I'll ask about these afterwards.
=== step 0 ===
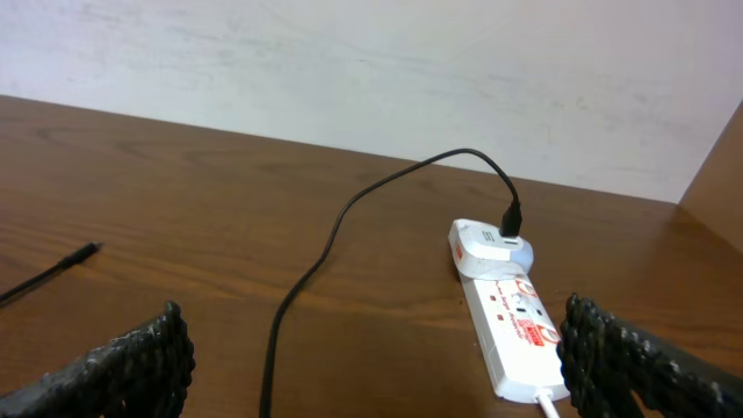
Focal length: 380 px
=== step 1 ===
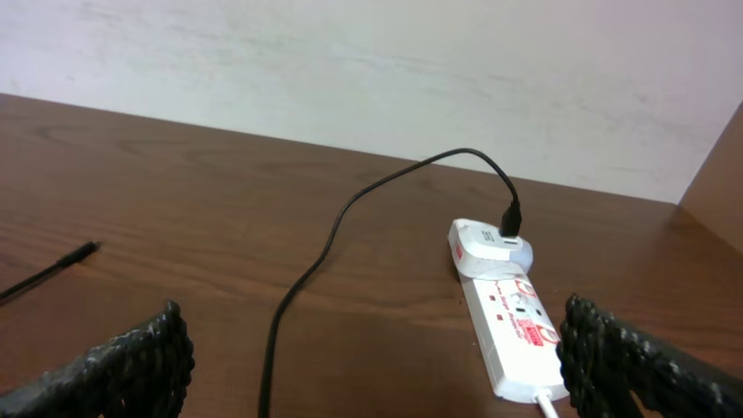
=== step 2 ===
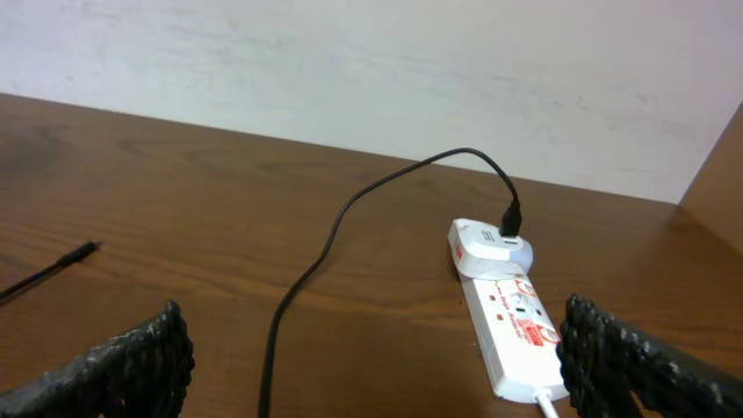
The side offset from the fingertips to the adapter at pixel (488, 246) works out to 107 millimetres right.
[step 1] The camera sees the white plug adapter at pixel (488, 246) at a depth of 341 millimetres.
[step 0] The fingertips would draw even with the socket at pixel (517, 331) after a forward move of 156 millimetres.
